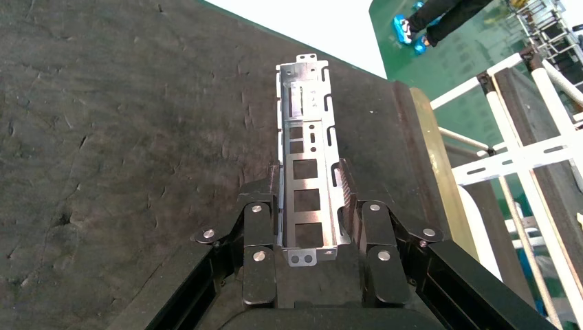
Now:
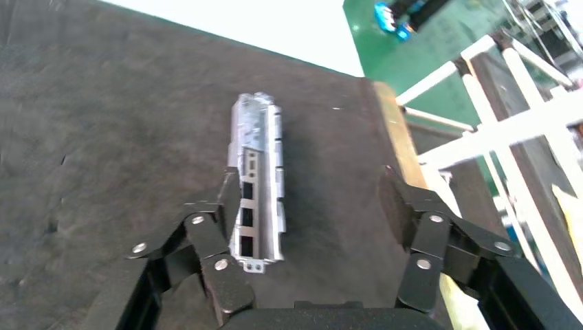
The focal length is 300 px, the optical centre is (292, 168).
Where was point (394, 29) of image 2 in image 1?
[411, 42]
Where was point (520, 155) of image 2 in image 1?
[544, 179]
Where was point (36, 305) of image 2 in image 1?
[39, 311]
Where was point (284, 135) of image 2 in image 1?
hidden
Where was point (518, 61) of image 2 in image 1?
[547, 81]
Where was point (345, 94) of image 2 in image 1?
[381, 97]
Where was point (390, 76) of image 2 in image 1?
hidden
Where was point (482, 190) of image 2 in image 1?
[494, 211]
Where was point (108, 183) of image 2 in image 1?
[131, 171]
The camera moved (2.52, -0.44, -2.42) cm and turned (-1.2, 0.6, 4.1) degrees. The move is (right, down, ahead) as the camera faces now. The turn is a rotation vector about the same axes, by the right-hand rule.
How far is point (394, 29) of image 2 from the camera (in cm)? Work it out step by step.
Same point in image 1: (411, 42)
Lens distortion: small
With the camera's turn undone = (411, 42) rotated by (1.2, -0.6, -4.1) degrees = (399, 27)
Shift in x = 399 − 394 = 5 px, too small to triangulate
Estimated depth ≈ 239.8 cm
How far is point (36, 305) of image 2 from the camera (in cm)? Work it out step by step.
Same point in image 1: (39, 311)
Lens distortion: small
With the camera's turn undone = (39, 311) rotated by (1.2, -0.6, -4.1) degrees = (47, 322)
Shift in y = 322 − 305 = 17 px
Pixels from centre = 322 − 168 = 154 px
Depth = (focal length × move down − pixels from centre × move ahead) ÷ shift = (300 × (-0.44) − 154 × (-2.42)) ÷ 17 = (-132 − (-372.68)) ÷ 17 = 240.68 ÷ 17 = 14.2 cm
